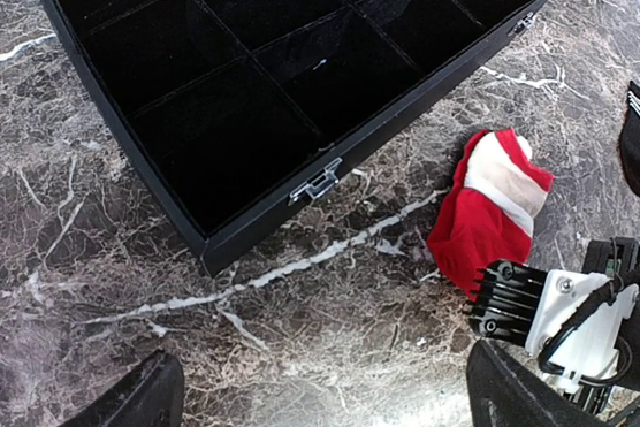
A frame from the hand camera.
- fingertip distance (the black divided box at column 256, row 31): 0.254 meters.
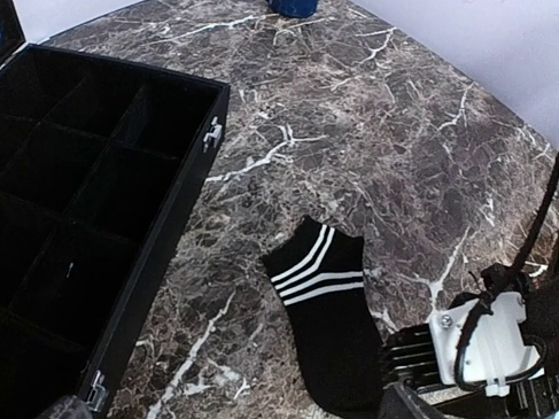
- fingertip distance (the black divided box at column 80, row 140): 0.302 meters.
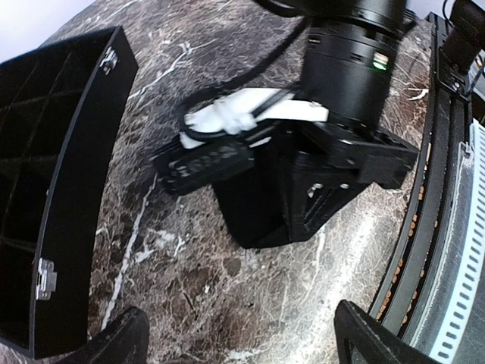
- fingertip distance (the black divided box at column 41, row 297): 0.155 meters.
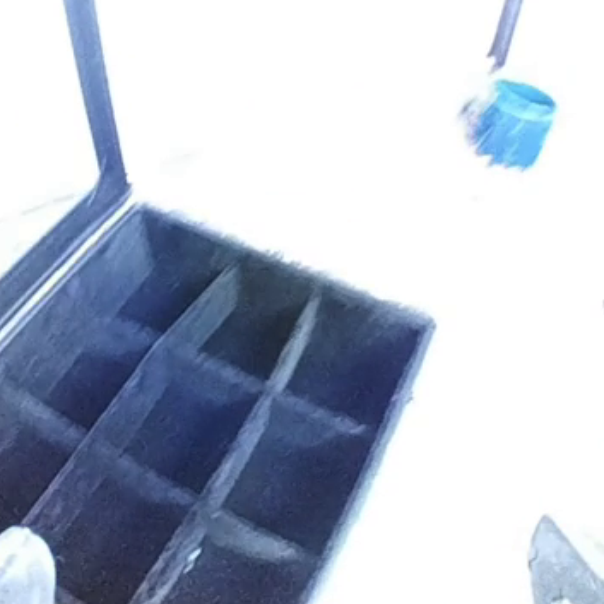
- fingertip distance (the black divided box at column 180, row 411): 0.303 meters.
